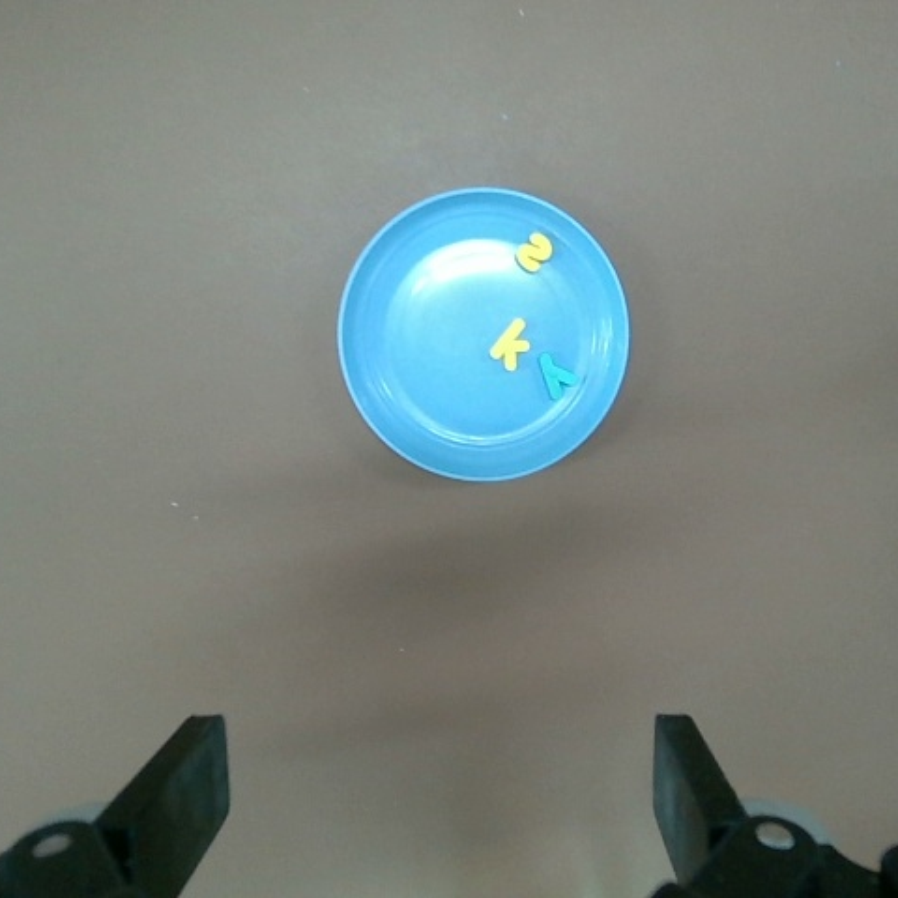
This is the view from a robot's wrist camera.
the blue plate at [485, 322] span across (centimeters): 20
